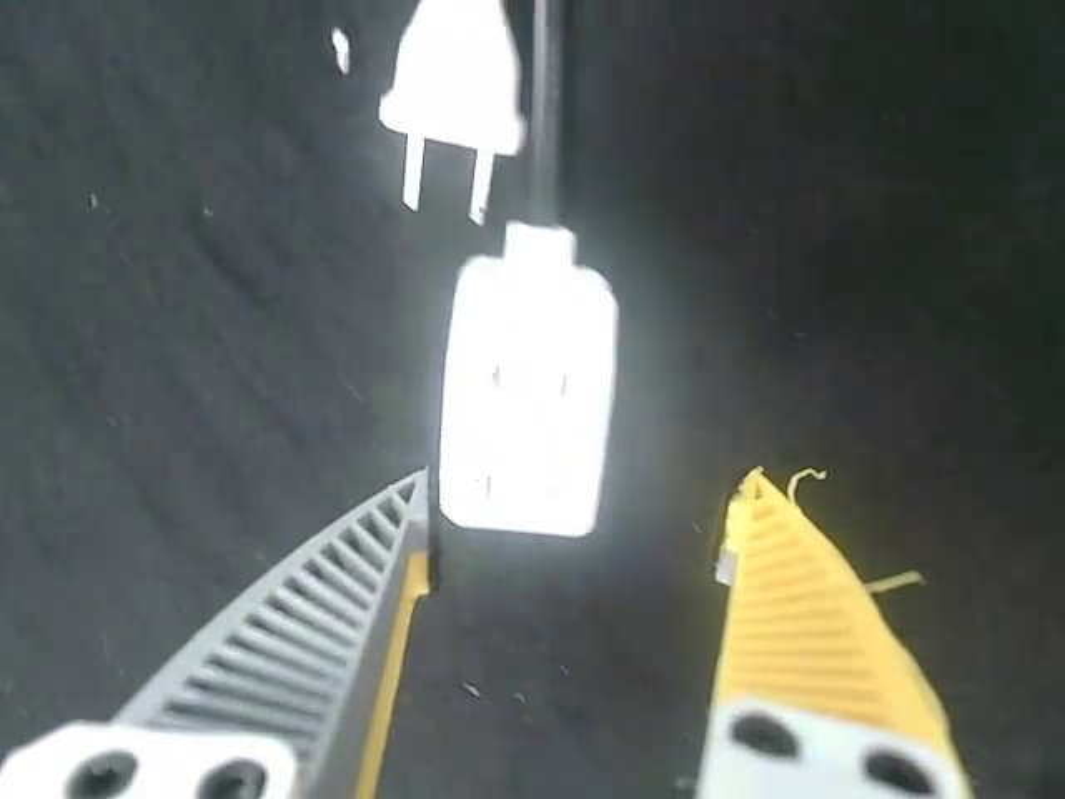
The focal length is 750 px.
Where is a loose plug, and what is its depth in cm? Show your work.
Location: (453, 80)
Edges: (380, 112), (518, 112)
Size in the image = 518 − 380 = 138 px
True size ≈ 2.3 cm
Depth = focal length × true size / size in the image = 750 × 2.3 / 138 = 12.5 cm
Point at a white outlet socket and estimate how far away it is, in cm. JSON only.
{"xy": [525, 401], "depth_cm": 13.3}
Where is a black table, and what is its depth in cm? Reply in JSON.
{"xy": [202, 332], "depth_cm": 15.4}
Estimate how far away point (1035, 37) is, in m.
0.128
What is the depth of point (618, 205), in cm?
14.1
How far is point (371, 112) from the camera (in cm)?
13.8
